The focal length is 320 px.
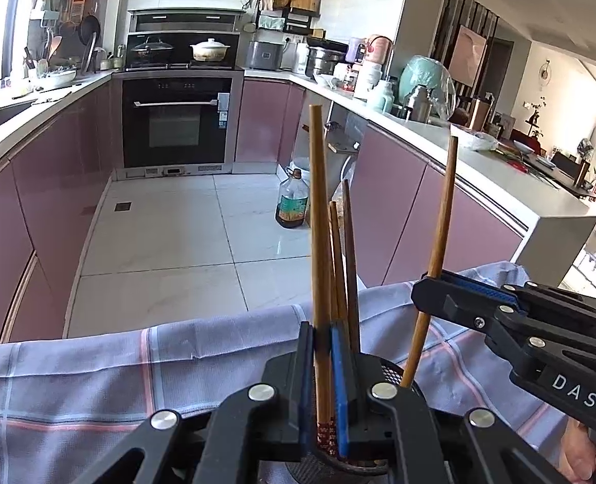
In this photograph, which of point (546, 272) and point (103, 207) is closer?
point (546, 272)

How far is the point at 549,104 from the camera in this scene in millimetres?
3334

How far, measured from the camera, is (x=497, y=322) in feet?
0.37

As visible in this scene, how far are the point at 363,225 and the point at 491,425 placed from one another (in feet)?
4.32

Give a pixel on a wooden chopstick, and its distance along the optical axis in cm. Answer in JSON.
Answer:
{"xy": [321, 246], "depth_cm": 12.2}

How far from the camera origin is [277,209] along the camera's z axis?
184.5 cm

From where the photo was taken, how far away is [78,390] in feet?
0.71

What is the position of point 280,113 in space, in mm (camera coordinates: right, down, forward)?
(-140, -928, 2163)

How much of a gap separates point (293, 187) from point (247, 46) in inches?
55.22

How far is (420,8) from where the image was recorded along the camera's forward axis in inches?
51.46

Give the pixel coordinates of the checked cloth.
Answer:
[59, 390]

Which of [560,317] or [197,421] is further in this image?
[560,317]

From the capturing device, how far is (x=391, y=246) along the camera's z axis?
1164 millimetres

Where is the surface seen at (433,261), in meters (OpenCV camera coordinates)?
(0.069, 0.010, 0.152)

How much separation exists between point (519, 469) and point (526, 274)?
57.6 cm

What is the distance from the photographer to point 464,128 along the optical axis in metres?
0.97

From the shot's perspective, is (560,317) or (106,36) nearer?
(560,317)

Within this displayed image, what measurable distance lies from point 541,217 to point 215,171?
2130 mm

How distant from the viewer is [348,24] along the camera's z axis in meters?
1.82

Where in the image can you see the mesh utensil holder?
[333,475]
